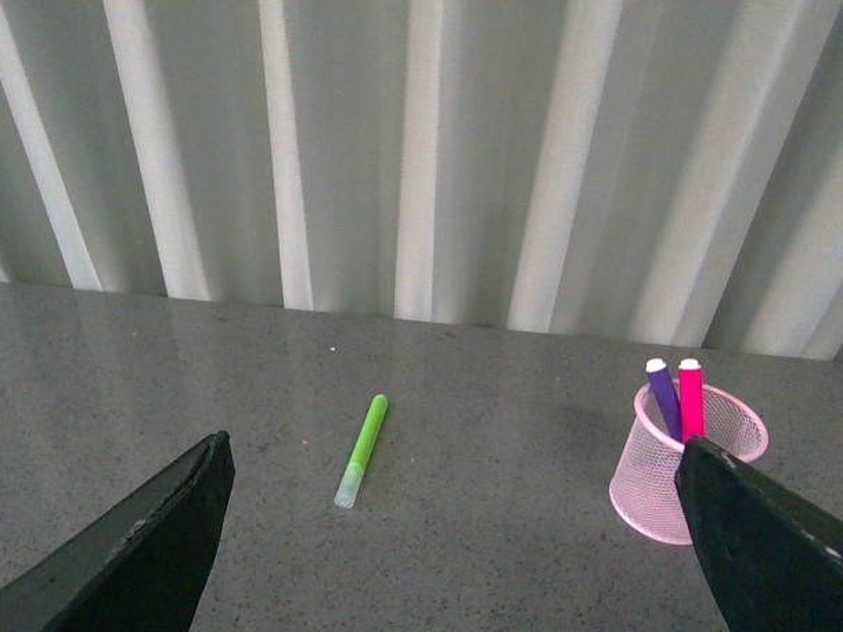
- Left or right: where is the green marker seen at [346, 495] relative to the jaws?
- Left, as far as I can tell.
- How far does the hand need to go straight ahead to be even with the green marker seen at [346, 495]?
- 24.4 cm or so.
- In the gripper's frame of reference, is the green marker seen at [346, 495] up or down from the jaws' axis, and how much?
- Shift 25.9 cm down.
